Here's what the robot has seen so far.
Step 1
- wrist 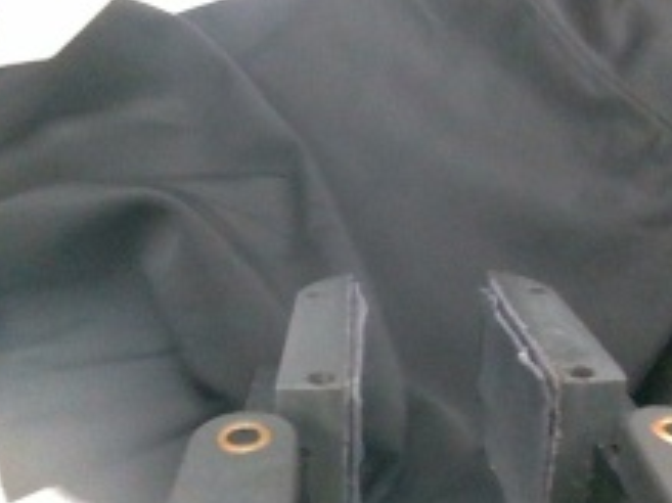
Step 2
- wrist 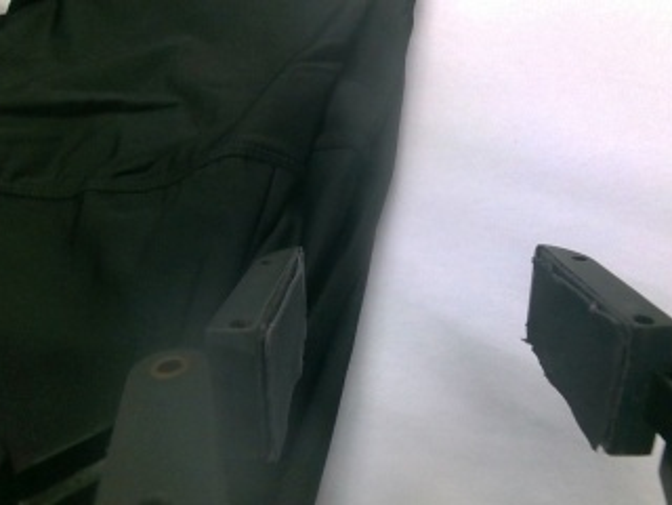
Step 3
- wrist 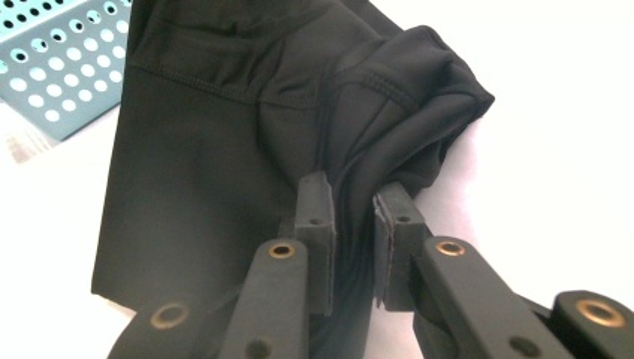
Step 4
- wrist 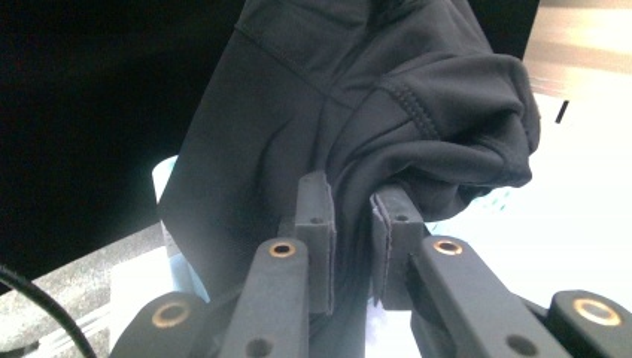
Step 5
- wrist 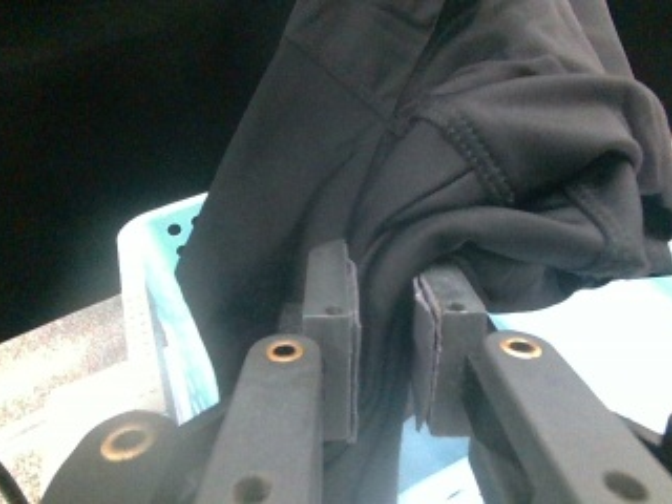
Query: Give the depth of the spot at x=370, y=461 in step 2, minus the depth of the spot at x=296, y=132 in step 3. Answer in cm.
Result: -2.4cm.
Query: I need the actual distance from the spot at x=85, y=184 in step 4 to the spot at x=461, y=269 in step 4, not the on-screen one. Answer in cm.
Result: About 126.2cm.
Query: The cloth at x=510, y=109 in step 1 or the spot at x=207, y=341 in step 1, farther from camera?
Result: The cloth at x=510, y=109 in step 1.
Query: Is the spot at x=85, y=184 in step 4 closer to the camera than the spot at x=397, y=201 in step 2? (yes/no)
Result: No.
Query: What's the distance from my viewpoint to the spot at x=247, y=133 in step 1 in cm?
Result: About 19.7cm.
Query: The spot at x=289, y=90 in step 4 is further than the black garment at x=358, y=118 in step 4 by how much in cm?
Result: About 4.8cm.
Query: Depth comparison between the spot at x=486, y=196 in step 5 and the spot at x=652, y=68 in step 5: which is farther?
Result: The spot at x=652, y=68 in step 5.
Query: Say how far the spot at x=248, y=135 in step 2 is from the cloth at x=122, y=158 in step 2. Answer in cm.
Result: About 5.7cm.
